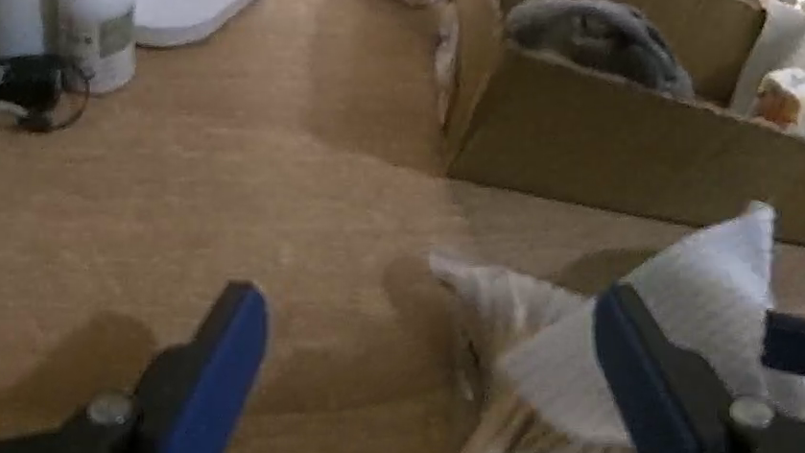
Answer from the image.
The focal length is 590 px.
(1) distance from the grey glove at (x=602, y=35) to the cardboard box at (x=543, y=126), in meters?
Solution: About 0.038m, straight-line.
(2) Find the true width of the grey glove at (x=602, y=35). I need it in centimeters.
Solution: I'd put it at 2.3cm.
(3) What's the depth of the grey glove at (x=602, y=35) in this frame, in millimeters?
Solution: Looks like 183mm.
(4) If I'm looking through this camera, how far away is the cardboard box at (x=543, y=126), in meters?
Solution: About 0.200m.
